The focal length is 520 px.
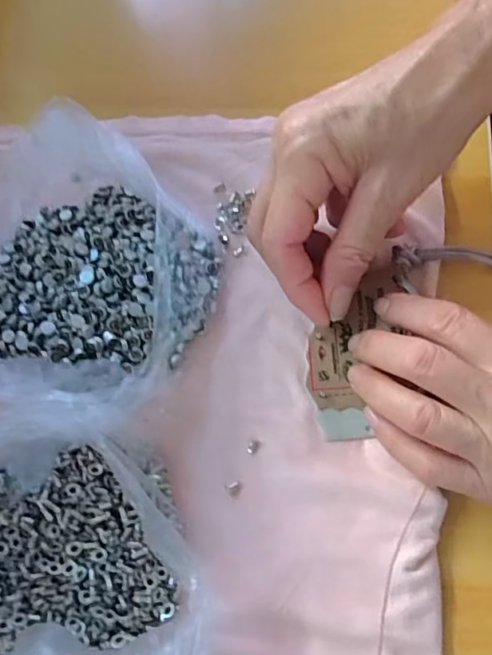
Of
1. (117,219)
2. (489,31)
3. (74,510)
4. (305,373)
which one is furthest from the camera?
(117,219)

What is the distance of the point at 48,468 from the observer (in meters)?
0.236

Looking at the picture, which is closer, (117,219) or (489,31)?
(489,31)

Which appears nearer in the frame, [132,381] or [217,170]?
[132,381]

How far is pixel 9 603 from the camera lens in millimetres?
221

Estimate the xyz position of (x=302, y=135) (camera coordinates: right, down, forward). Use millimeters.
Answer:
(24, -76, 219)

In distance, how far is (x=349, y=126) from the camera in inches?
8.40

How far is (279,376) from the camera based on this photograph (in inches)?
10.04

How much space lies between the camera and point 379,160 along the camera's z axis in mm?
216

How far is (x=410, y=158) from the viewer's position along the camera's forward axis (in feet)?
0.703

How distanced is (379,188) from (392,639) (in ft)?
0.617

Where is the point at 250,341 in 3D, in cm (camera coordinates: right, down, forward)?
(0.3, 0.9, 26.3)

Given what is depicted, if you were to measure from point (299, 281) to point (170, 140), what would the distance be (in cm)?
13.3

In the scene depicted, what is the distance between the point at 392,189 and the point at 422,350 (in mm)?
69

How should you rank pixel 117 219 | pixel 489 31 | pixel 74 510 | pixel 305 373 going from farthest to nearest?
pixel 117 219
pixel 305 373
pixel 74 510
pixel 489 31

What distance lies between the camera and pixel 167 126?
322 millimetres

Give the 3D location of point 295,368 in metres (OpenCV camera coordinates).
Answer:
(0.025, 0.022, 0.256)

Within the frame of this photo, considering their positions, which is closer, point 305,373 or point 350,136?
point 350,136

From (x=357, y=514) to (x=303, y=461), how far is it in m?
0.035

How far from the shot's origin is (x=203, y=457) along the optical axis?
0.803ft

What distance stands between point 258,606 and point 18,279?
0.648 ft

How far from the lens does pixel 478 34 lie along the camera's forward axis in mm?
207

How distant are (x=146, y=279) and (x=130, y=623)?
0.160 meters
